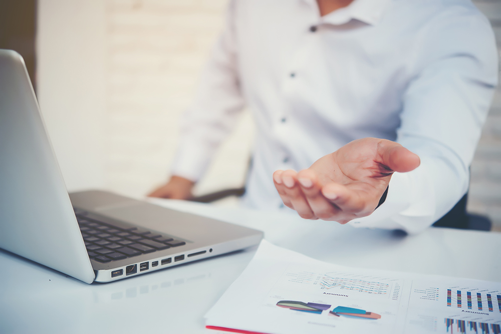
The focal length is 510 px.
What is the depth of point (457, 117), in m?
0.828
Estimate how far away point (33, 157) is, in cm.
43.8
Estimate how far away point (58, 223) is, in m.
0.460
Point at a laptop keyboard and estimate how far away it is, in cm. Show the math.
Pixel: (120, 240)
Edges: (82, 236), (185, 244)
Apparent size = sqrt((185 - 82)**2 + (244 - 236)**2) = 103 px
True size ~ 11.5 cm
Depth = focal length * true size / apparent size = 510 * 11.5 / 103 = 56.9 cm
